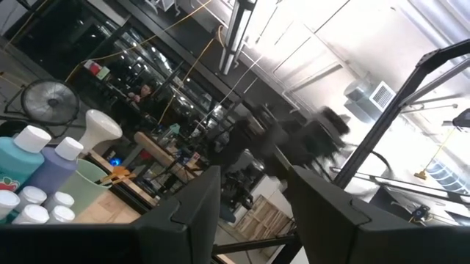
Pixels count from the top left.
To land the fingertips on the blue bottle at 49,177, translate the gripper 0.25 metres left, 0.10 metres down and 0.17 metres forward.
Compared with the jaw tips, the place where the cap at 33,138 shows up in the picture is higher.
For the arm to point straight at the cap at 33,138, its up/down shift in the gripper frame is 0.04 metres down.
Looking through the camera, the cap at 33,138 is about 0.27 metres away.
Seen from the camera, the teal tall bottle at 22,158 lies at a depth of 0.27 metres.
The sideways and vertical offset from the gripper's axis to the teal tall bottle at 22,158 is 0.25 metres left and 0.06 metres down.
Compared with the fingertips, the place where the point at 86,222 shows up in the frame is lower.
